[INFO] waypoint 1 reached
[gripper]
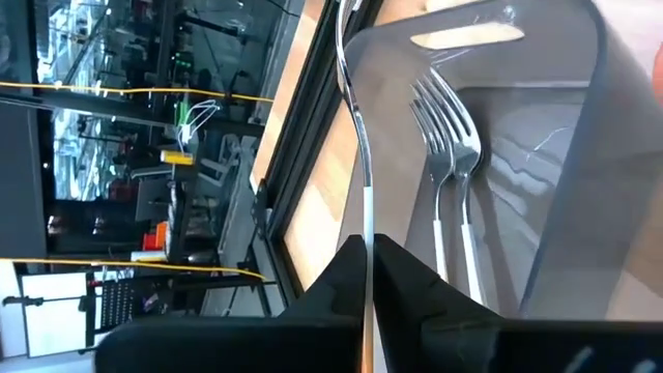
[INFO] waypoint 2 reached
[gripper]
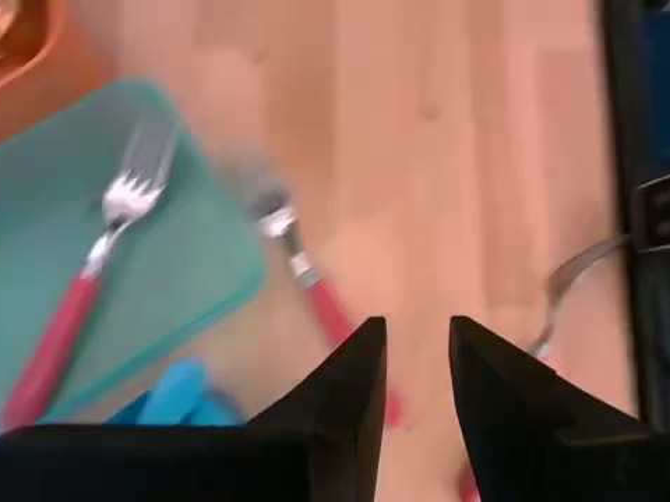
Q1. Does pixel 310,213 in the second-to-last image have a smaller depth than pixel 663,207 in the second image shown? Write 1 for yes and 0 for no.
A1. 0

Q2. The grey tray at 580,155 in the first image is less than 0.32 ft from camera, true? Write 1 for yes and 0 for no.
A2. 0

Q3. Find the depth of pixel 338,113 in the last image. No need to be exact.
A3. about 1 ft

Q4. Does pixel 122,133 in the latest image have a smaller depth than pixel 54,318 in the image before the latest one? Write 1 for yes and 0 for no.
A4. 1

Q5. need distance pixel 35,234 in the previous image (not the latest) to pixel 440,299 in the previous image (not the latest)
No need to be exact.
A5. about 12 ft

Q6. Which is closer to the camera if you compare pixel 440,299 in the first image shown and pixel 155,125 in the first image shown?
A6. pixel 440,299 in the first image shown

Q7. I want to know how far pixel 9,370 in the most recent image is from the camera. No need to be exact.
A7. about 1 ft

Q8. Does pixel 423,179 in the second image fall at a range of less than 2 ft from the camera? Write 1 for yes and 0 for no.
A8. 1

